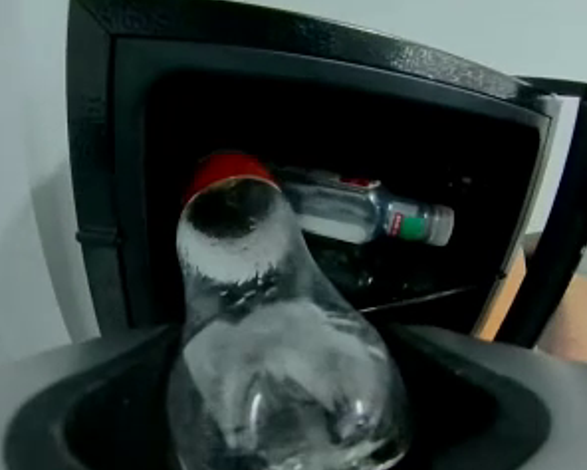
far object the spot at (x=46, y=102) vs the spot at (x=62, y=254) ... The spot at (x=62, y=254)
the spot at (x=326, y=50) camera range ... 13.0 centimetres
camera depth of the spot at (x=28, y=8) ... 24.1 centimetres
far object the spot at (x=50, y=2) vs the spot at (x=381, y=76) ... The spot at (x=50, y=2)
